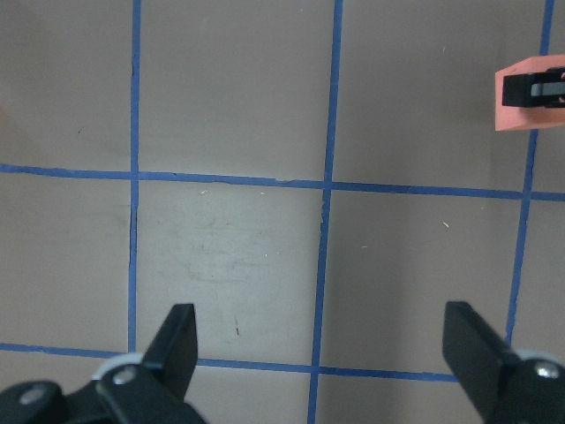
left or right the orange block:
Right.
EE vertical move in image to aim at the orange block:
Up.
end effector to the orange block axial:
26.4 centimetres.
